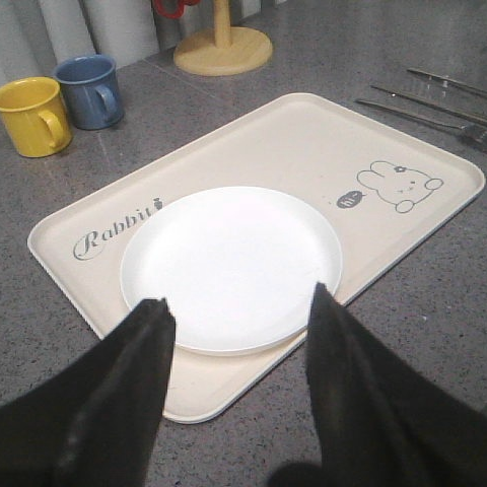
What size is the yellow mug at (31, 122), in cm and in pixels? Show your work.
Actual span ≈ 9.2 cm
Opposite edges: (21, 80), (40, 156)
Span in the image = √((40 - 21)² + (156 - 80)²) = 78 px
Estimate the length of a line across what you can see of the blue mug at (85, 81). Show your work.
Actual span ≈ 9.2 cm
Opposite edges: (81, 56), (95, 129)
Span in the image = √((95 - 81)² + (129 - 56)²) = 74 px
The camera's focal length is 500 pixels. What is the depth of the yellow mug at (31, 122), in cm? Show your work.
Depth = focal length × actual span / span in the image = 500 × 9.2 / 78 = 59.0 cm
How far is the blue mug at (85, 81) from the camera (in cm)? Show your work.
Depth = focal length × actual span / span in the image = 500 × 9.2 / 74 = 62.2 cm
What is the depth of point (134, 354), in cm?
9.2
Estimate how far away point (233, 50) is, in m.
0.74
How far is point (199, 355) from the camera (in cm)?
36.6
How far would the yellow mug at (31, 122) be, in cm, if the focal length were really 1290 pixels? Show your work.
Depth = focal length × actual span / span in the image = 1290 × 9.2 / 78 = 152.2 cm
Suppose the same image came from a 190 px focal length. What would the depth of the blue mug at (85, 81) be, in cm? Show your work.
Depth = focal length × actual span / span in the image = 190 × 9.2 / 74 = 23.6 cm
